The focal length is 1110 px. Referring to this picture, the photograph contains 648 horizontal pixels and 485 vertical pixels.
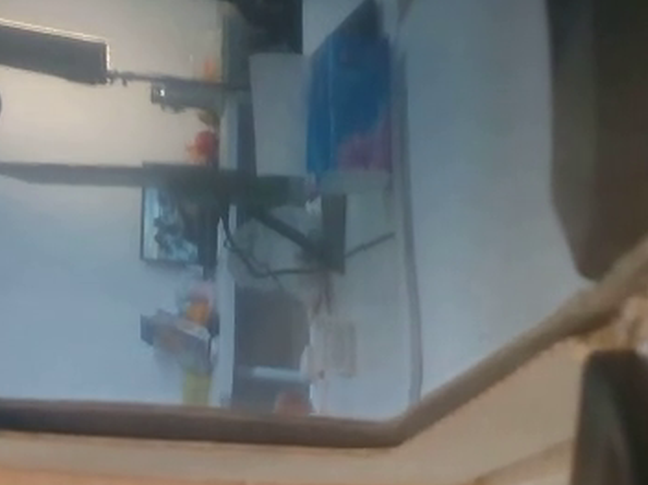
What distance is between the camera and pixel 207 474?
0.796 ft

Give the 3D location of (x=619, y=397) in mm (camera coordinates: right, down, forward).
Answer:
(28, 15, 109)

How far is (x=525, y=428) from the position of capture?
193 millimetres

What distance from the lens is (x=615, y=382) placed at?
0.113m

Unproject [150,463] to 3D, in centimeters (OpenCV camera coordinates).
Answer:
(-3.5, 4.5, 22.7)

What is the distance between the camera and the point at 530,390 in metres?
0.165

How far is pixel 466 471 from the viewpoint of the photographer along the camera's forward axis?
0.240m

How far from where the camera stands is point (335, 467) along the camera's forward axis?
0.234 m

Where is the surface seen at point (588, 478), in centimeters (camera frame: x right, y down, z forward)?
(2.6, 2.3, 11.1)

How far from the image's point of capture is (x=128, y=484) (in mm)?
243

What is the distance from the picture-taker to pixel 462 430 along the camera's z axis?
0.197 metres

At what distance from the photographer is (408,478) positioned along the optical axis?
0.248 meters

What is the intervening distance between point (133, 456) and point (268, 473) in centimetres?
3.5
